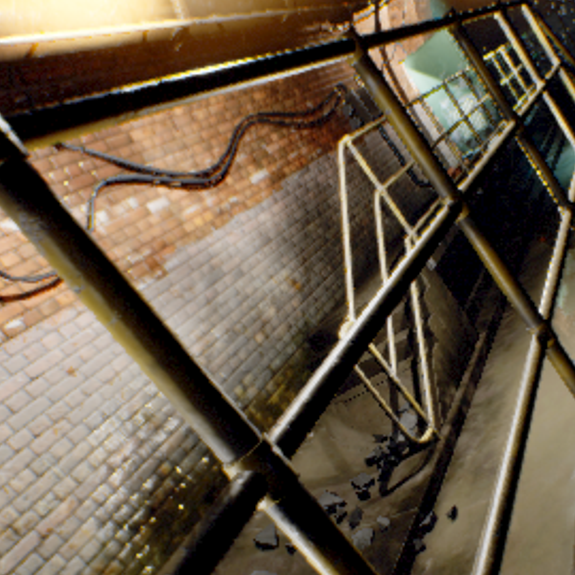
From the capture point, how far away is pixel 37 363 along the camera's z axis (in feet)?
14.9

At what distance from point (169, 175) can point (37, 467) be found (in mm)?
2879

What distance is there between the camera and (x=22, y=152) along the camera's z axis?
2.82ft

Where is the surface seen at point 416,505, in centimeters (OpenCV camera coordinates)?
(81, 137, 405)

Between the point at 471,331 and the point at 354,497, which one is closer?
the point at 354,497

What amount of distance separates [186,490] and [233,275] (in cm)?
216

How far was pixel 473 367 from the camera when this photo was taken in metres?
5.54

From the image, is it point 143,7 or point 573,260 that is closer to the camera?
point 143,7

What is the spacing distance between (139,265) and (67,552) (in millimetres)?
2281

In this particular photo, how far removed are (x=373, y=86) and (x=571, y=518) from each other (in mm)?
2353

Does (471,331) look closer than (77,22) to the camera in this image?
No

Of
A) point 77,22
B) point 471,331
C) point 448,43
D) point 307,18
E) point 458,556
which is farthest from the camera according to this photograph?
point 448,43

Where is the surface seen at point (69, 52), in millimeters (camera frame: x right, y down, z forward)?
(-1299, -1431, 4800)

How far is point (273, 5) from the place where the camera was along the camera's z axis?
710 centimetres

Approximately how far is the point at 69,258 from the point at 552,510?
3115mm

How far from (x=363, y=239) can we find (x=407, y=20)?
6793 mm

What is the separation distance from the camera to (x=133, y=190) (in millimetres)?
5903

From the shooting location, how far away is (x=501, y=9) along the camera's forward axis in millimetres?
3932

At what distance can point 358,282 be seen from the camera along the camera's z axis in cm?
773

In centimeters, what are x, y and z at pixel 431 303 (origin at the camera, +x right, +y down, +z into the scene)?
(124, 15, 568)

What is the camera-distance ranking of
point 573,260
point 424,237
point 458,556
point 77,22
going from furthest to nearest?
point 573,260
point 77,22
point 458,556
point 424,237

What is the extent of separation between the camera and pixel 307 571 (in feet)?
13.5

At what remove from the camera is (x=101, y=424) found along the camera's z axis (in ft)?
15.2
